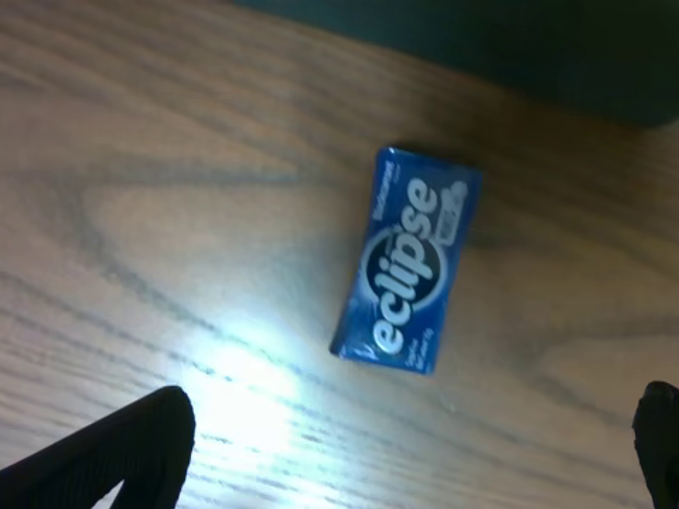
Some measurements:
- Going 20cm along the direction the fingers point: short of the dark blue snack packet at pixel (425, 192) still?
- no
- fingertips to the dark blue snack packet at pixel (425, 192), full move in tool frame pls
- 0.5cm right, then 2.3cm up, then 8.5cm forward
